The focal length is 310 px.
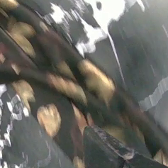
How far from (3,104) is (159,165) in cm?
16.4

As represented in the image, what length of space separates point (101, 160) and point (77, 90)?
0.342 feet

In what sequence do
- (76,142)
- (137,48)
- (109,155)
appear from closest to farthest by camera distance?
(109,155) < (137,48) < (76,142)

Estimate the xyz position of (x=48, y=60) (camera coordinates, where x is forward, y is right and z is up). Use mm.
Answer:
(218, -26, 16)

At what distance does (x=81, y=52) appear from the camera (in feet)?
0.713

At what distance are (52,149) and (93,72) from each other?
7.0 cm

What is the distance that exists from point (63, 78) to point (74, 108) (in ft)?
0.079

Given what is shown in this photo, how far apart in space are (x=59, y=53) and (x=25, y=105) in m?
0.050

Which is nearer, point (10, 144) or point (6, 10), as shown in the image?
point (6, 10)

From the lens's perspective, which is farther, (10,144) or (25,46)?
(10,144)

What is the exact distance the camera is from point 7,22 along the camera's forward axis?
0.711ft

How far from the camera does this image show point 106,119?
0.223 metres

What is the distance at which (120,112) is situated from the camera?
22.1 centimetres

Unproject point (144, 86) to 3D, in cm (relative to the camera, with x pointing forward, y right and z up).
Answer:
(21.4, 3.9, -0.2)

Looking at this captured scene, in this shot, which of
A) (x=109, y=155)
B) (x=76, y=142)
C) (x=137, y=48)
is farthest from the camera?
(x=76, y=142)

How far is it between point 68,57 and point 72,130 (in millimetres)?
55

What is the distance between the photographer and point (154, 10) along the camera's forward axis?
20.3cm

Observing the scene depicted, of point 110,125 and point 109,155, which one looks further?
point 110,125

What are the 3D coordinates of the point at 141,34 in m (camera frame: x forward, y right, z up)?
(0.207, 0.035, 0.031)

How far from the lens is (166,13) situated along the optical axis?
202 mm

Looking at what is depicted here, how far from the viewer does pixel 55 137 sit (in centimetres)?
23.5

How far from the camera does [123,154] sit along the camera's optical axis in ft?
0.345

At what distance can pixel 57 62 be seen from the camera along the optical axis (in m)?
0.218
